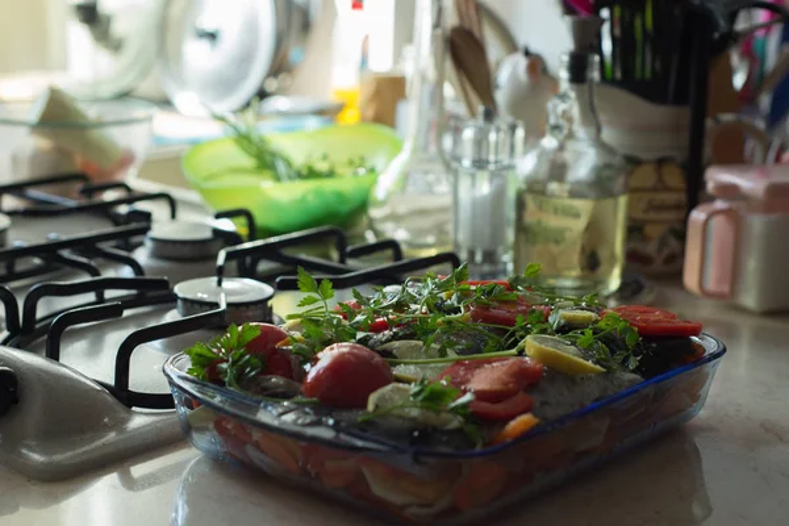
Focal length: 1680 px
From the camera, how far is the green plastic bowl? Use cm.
160 cm

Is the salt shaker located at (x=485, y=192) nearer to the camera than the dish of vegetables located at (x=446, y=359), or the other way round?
the dish of vegetables

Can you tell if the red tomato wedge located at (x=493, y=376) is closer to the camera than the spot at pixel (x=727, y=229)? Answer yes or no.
yes

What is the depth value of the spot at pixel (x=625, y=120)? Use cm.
155 cm

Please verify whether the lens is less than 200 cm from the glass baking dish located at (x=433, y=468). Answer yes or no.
yes

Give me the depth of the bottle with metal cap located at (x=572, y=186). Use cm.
146 cm

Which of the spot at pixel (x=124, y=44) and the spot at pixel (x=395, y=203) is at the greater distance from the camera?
the spot at pixel (x=124, y=44)

